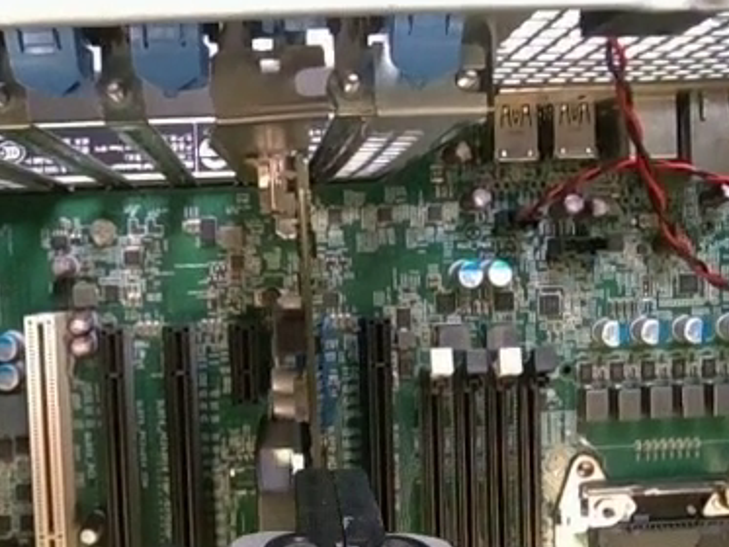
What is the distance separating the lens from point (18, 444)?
23.2cm

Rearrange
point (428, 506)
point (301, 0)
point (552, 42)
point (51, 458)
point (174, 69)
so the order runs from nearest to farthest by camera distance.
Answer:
point (301, 0)
point (174, 69)
point (552, 42)
point (51, 458)
point (428, 506)

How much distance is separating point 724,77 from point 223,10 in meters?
0.173

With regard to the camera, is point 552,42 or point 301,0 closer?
point 301,0

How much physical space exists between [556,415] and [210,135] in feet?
0.521

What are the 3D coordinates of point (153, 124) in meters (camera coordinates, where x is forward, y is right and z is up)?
(0.135, -0.038, 0.027)

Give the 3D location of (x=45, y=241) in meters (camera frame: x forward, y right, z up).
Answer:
(0.234, -0.101, 0.010)

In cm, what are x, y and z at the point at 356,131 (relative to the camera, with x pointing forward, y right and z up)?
(15.3, -0.2, 2.8)

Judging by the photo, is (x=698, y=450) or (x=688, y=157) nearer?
(x=688, y=157)

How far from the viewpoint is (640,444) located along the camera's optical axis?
25.9cm

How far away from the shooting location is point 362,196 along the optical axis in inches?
9.73

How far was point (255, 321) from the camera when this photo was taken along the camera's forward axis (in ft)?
0.791

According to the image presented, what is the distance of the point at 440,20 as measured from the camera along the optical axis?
0.402 ft

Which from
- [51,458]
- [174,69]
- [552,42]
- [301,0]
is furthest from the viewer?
[51,458]

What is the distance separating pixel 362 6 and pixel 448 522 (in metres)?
0.193

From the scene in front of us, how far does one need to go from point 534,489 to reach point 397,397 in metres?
0.053

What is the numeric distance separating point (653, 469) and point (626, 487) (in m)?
0.012

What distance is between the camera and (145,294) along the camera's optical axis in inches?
9.38

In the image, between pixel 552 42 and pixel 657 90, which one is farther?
pixel 657 90

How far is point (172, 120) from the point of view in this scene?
133 millimetres

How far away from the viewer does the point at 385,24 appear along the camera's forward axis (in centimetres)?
12.8

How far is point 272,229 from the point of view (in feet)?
0.800

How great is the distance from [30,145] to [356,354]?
0.422 ft
